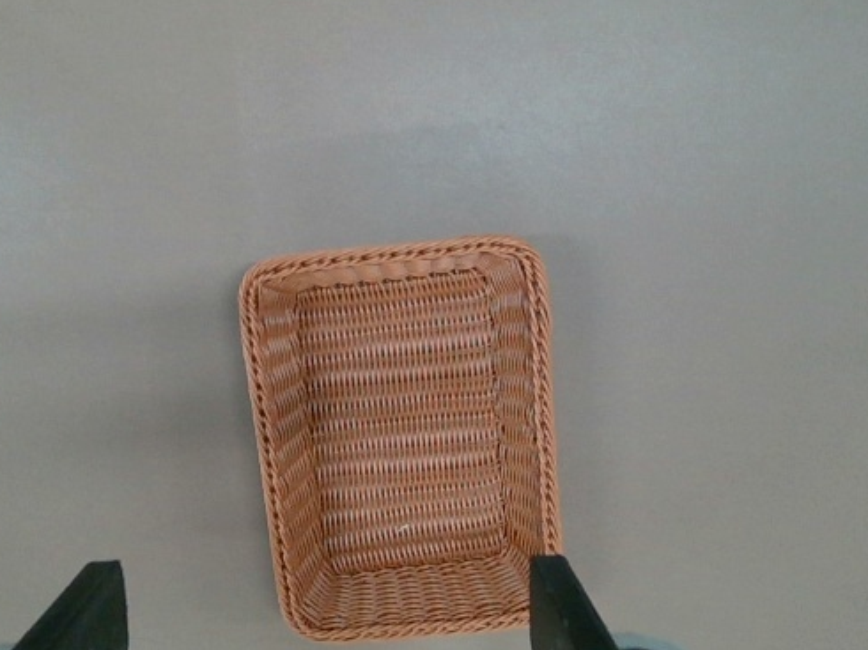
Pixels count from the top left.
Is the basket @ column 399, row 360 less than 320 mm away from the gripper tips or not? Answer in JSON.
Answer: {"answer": false}
